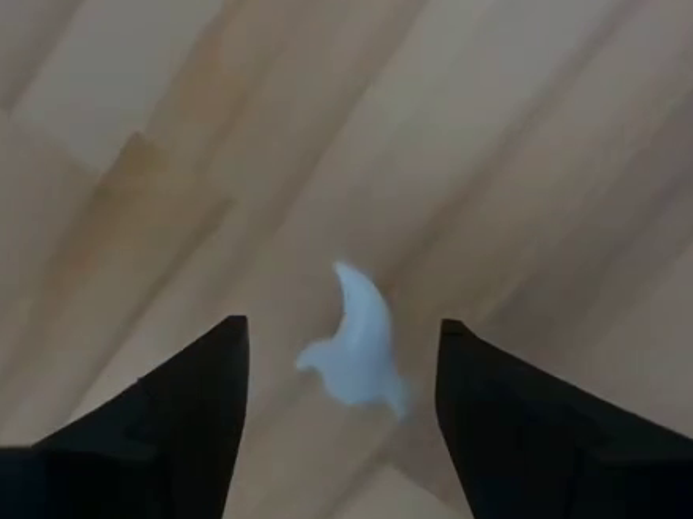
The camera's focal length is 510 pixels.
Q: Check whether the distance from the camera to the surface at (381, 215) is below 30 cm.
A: yes
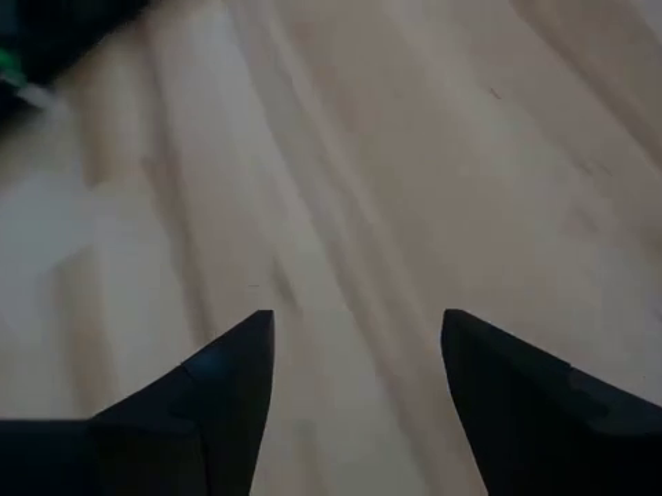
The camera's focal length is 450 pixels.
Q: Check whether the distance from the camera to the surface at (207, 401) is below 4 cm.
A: no
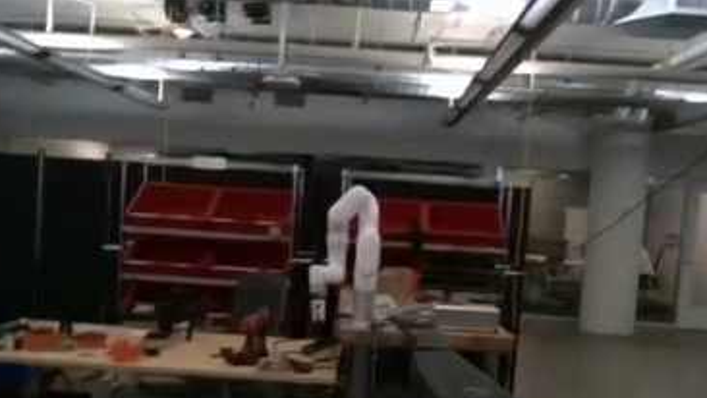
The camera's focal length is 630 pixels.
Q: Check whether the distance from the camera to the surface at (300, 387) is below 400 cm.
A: yes
